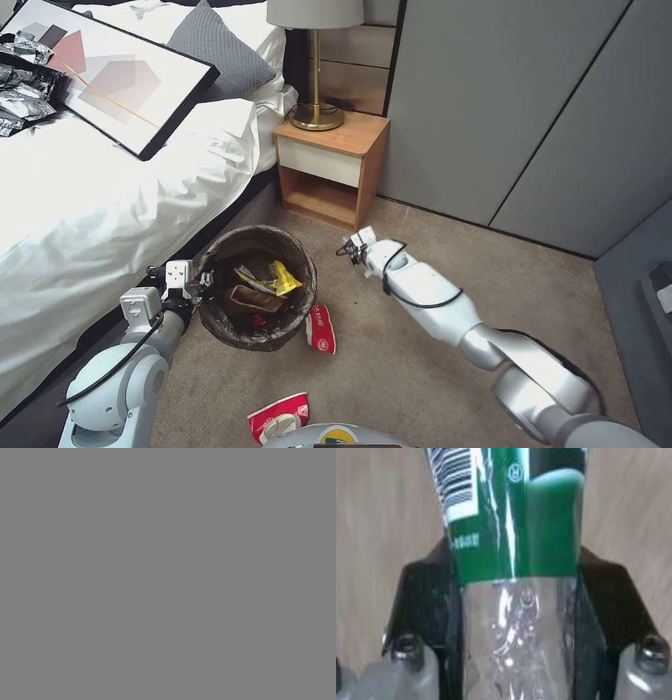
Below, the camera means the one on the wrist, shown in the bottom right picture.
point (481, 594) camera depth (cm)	11
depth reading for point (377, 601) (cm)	30
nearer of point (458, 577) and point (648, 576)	point (458, 577)
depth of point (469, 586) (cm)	11
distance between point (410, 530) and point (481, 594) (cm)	21
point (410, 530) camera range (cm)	31
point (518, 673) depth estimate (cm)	11
